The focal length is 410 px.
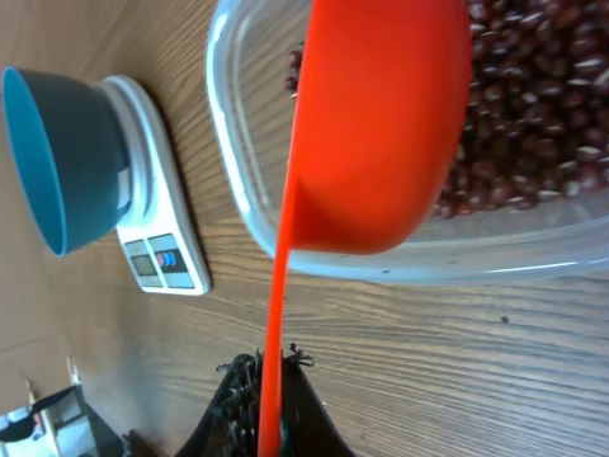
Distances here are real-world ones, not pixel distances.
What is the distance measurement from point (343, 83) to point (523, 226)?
0.254 feet

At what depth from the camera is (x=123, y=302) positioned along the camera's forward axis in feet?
1.916

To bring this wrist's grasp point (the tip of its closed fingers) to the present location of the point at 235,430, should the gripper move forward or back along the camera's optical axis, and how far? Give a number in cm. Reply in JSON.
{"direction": "back", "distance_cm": 3.5}

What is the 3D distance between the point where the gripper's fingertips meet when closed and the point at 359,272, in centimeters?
5.4

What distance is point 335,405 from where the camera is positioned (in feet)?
0.939

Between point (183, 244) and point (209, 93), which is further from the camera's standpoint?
point (183, 244)

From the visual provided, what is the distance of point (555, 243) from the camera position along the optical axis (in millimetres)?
100

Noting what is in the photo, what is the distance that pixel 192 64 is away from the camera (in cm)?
31.0

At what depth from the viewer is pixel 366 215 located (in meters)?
0.095

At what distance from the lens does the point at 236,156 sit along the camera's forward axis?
0.577 ft

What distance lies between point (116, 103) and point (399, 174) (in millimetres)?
317

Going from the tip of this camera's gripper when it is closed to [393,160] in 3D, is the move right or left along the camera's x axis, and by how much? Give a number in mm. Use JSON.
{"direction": "right", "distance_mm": 26}

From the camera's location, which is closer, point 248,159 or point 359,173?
point 359,173

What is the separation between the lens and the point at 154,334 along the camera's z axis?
1.708 ft

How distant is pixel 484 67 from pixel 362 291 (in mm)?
138

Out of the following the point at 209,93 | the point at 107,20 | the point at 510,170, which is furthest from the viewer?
the point at 107,20

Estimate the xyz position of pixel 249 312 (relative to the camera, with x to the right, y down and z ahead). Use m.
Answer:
(-0.046, 0.069, 0.337)

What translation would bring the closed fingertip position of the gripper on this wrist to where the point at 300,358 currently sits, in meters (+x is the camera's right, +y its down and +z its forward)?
(0.003, 0.061, 0.208)

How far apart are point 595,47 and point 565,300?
0.097 meters

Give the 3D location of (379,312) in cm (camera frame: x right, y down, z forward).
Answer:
(4.2, 4.8, 23.7)

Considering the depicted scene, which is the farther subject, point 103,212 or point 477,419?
point 103,212

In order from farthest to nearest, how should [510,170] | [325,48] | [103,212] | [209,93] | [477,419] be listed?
1. [103,212]
2. [477,419]
3. [209,93]
4. [510,170]
5. [325,48]

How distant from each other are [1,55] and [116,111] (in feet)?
2.015

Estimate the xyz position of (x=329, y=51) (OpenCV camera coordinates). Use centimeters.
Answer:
(0.5, -3.7, 8.6)

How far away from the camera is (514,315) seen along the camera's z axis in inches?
7.17

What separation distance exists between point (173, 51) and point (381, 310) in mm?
257

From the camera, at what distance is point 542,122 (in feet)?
0.401
